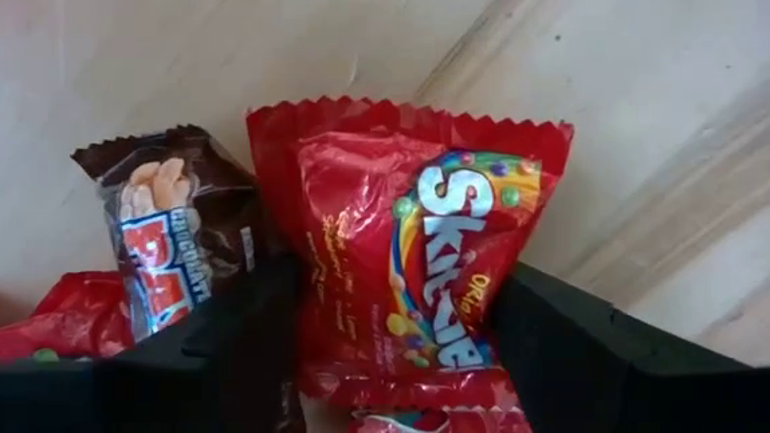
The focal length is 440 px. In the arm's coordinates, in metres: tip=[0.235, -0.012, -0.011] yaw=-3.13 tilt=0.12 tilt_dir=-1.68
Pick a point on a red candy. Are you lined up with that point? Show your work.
Red candy: pixel (421, 239)
Where the gripper would land: (392, 271)
Error right in the image: about 0.003 m
Error up in the image: about 0.016 m
Image right, in the arm's axes = (cos(yaw), sin(yaw)) = (cos(-3.13), sin(-3.13)) = (-1.000, -0.012)
Image up, in the arm's axes = (-sin(yaw), cos(yaw)) = (0.012, -1.000)
Move = error right * image right + error up * image up = 0.003 * (-1.000, -0.012) + 0.016 * (0.012, -1.000) = (-0.003, -0.016) m
New position = tip + move = (0.235, -0.012) + (-0.003, -0.016) = (0.232, -0.028) m
Distance to move = sqrt((-0.003)^2 + (-0.016)^2) = 0.016 m
Lined up (within 0.02 m)? 0.016 < 0.02, so yes
